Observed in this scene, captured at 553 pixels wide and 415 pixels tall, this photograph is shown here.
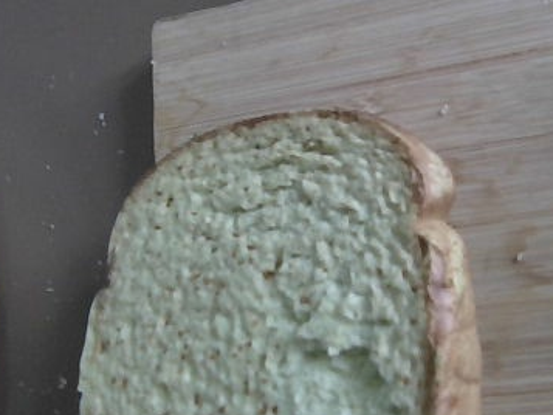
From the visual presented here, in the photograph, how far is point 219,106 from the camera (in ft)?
0.78

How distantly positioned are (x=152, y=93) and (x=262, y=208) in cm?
9.1

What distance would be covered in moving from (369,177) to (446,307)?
3.5 cm

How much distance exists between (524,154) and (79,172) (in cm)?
16.2

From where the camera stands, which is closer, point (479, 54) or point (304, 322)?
point (304, 322)

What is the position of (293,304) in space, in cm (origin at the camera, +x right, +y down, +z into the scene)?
(0.4, 2.2, 16.7)

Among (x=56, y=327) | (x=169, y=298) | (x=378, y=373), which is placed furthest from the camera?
(x=56, y=327)

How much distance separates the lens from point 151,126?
26.7 cm

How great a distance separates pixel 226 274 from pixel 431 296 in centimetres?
5.1

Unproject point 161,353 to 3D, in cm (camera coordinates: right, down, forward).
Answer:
(-2.8, 3.5, 18.1)

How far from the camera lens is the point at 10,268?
27.9 centimetres

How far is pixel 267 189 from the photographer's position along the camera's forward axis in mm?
178

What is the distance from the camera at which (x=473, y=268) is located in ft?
0.65

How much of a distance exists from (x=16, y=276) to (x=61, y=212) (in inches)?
1.11

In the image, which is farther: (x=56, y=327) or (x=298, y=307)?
(x=56, y=327)

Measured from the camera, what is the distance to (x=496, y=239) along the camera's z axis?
19.7cm

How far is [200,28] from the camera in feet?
0.81

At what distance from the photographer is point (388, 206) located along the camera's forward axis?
16.2 cm

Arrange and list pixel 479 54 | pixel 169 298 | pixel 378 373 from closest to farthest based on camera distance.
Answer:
pixel 378 373, pixel 169 298, pixel 479 54

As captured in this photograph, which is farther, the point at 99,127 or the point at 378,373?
the point at 99,127

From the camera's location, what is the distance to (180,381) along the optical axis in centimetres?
17.7

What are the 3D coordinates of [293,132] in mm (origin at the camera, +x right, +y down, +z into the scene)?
(4, -19, 177)

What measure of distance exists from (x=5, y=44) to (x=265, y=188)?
176 mm
